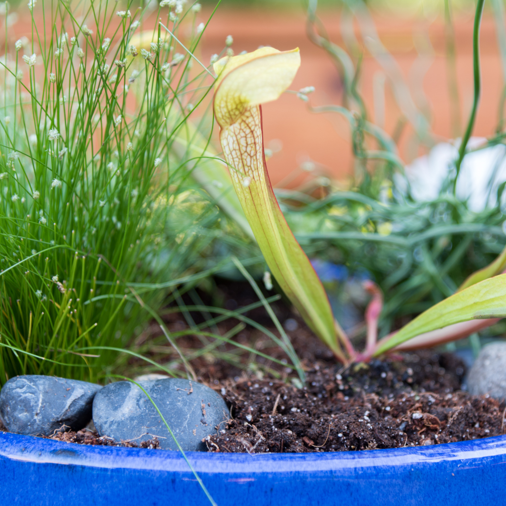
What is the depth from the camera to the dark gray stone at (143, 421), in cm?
33.4
